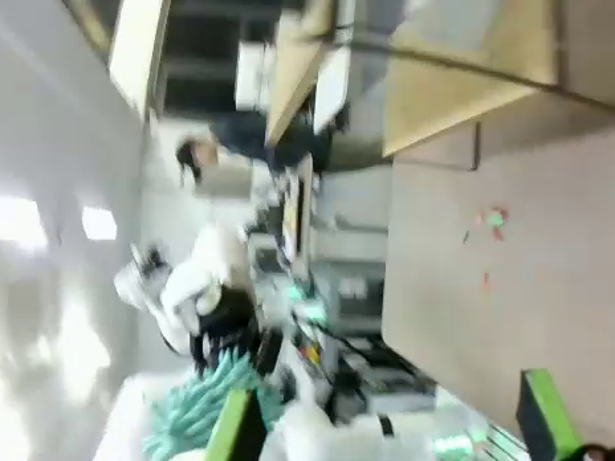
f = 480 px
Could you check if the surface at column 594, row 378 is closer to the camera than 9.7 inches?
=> no
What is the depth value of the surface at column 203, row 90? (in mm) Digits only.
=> 6383
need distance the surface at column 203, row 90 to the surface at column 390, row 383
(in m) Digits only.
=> 5.110
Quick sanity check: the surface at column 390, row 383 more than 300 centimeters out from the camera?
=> no
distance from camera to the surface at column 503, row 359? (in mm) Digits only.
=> 643
